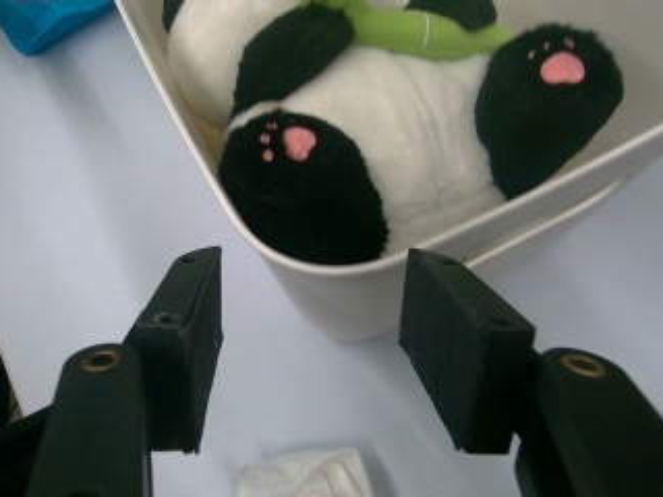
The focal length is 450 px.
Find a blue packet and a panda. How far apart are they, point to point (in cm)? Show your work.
Blue packet: pixel (30, 32), depth ≈ 36.1 cm
Panda: pixel (386, 141), depth ≈ 17.2 cm
Offset across the image ≈ 27.3 cm
Depth offset = 36.1 - 17.2 = 18.9 cm
Total distance = √(offset across the image² + depth offset²) = √(27.3² + 18.9²) = 33.2 cm
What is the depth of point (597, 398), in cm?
5.8
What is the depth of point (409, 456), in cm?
23.0
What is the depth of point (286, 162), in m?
0.14
